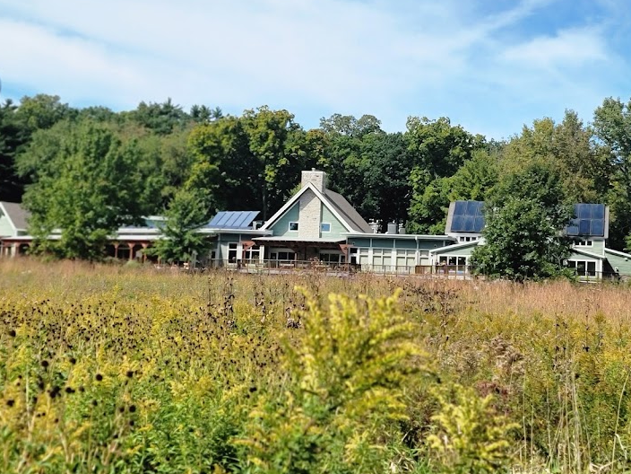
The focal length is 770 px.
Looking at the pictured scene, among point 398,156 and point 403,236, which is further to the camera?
point 398,156

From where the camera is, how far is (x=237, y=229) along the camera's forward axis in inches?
1918

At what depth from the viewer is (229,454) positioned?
368cm

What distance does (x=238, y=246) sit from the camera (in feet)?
161

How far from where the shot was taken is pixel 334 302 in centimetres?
266

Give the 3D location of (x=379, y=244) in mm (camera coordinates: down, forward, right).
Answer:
(448, 45279, 3811)

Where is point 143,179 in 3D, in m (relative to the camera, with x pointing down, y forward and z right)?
(-4.06, 54.04, -11.99)

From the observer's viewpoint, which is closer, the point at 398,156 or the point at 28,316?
the point at 28,316

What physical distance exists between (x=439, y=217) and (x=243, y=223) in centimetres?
1640

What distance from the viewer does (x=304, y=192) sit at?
4739 cm

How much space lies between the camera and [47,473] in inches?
119

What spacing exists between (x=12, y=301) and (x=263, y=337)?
457cm

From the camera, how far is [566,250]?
25.3 m

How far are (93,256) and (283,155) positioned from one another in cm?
2919

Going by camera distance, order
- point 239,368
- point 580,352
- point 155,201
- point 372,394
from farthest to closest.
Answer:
point 155,201, point 580,352, point 239,368, point 372,394

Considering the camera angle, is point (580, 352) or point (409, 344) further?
point (580, 352)

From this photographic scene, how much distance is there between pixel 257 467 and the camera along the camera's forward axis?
267 centimetres

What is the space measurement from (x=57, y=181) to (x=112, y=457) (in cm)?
3419

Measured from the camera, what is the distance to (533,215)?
24479 millimetres

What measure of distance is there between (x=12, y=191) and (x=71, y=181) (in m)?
25.9

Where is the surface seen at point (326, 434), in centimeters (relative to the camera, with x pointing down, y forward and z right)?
(67, 261, 4)

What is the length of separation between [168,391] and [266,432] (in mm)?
2056

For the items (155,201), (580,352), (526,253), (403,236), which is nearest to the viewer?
(580,352)
